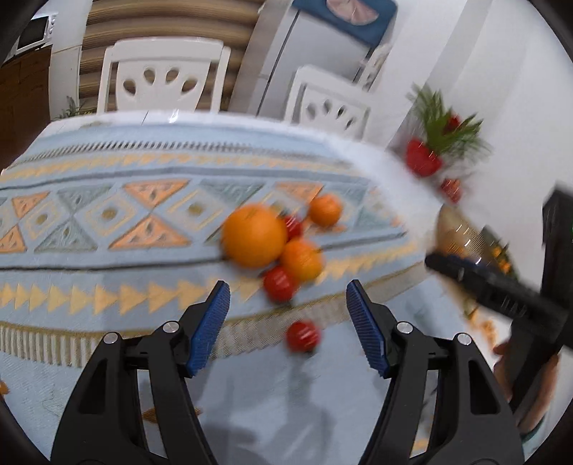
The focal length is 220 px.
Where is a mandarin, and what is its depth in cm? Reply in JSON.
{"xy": [303, 259], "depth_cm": 20.4}
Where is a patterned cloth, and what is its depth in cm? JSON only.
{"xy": [107, 258], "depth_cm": 15.5}
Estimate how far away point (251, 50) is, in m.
1.024
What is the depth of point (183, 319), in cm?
8.1
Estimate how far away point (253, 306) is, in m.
0.186
